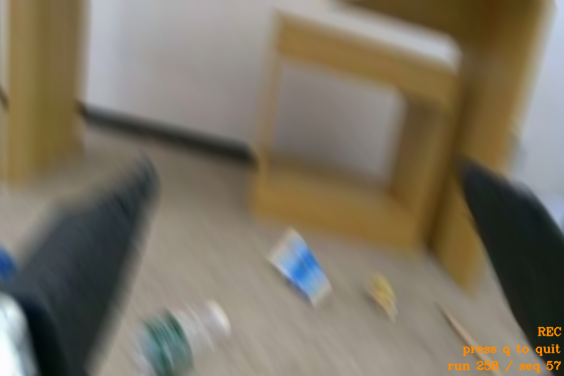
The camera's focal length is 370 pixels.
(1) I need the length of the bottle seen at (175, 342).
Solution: about 17 centimetres
